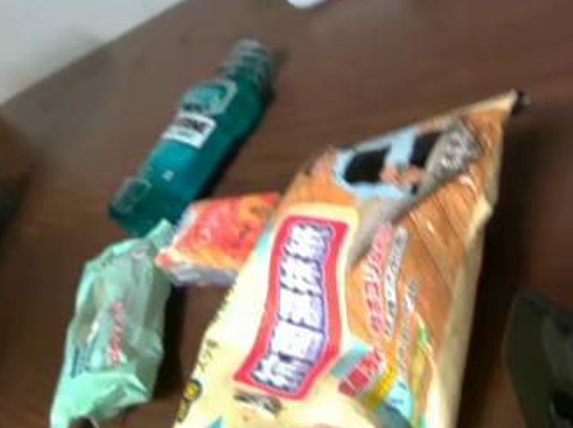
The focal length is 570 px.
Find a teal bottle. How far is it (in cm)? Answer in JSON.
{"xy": [220, 110], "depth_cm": 40.4}
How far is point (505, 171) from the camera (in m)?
0.256
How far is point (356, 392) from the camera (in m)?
0.208
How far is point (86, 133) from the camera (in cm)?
65.2
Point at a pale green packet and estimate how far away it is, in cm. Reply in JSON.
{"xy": [112, 348], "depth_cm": 31.4}
